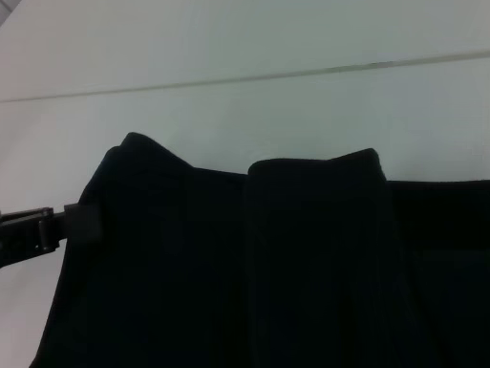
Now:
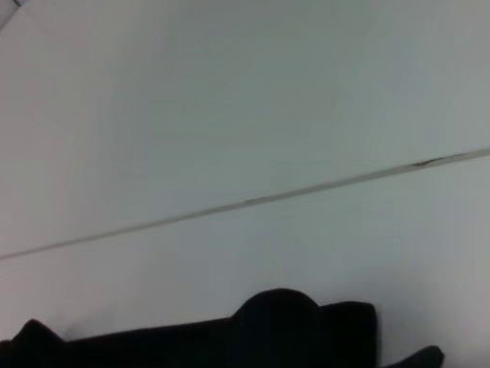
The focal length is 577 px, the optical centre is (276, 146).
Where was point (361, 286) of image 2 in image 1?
[482, 155]
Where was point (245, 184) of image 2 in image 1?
[369, 46]
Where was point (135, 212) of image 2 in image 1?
[256, 63]
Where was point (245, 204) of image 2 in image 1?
[367, 66]
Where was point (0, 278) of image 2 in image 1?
[129, 108]
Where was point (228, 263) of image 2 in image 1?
[346, 119]
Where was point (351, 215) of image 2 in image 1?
[481, 88]
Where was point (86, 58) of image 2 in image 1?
out of view
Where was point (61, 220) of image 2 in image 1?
[185, 62]
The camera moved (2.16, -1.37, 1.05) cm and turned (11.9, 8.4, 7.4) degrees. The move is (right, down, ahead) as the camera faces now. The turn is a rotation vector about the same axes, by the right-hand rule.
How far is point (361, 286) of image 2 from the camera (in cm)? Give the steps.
In image 1: (482, 155)
Lens distortion: small
Corrected for the turn = (482, 155) rotated by (-11.9, -8.4, -7.4) degrees = (401, 253)
Shift in x = 401 - 361 = 40 px
Pixels from centre = 401 - 276 = 125 px
Depth = (focal length * move right - pixels from centre * move ahead) / shift = (577 * 2.16 - 125 * 1.05) / 40 = (1246.32 - 131.25) / 40 = 1115.07 / 40 = 27.9 cm
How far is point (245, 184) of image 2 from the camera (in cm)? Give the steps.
In image 1: (369, 46)
Lens distortion: small
Corrected for the turn = (369, 46) rotated by (-11.9, -8.4, -7.4) degrees = (277, 162)
Shift in x = 277 - 245 = 32 px
Pixels from centre = 277 - 276 = 1 px
Depth = (focal length * move right - pixels from centre * move ahead) / shift = (577 * 2.16 - 1 * 1.05) / 32 = (1246.32 - 1.05) / 32 = 1245.27 / 32 = 38.9 cm
